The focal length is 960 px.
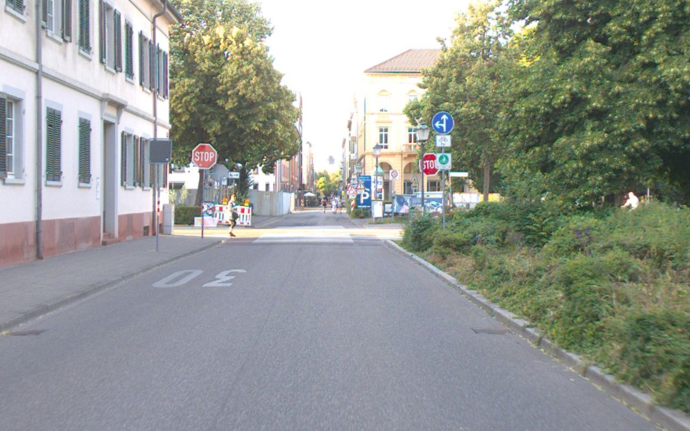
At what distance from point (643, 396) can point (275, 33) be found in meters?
53.3

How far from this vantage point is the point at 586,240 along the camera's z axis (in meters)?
16.7

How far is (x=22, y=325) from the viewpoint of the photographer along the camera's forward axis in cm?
1248

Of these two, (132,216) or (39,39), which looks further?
(132,216)

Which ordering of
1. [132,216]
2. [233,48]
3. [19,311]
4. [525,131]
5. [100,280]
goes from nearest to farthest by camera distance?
1. [19,311]
2. [100,280]
3. [525,131]
4. [132,216]
5. [233,48]

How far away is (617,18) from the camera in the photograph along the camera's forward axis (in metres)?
25.3

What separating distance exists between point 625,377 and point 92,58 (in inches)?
831

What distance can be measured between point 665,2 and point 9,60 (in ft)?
53.7

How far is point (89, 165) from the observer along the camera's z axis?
26033 mm

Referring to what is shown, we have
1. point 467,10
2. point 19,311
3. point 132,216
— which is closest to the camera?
point 19,311

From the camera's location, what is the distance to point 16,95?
65.5 feet

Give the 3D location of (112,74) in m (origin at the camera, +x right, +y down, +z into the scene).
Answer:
(-6.94, -4.03, 28.55)

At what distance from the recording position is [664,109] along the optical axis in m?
24.5

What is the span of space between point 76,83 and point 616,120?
13888 mm

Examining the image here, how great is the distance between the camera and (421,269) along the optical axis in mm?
21286

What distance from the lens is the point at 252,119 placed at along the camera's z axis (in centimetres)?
5348

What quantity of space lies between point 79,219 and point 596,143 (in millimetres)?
13298

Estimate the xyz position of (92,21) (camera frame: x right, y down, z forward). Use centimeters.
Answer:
(-695, -509, 2629)

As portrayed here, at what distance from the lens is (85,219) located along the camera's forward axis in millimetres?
25494

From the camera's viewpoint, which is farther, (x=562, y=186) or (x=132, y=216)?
(x=132, y=216)

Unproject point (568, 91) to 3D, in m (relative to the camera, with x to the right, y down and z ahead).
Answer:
(5.77, -3.05, 24.49)

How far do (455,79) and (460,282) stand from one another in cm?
5070

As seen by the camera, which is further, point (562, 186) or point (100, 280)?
point (562, 186)
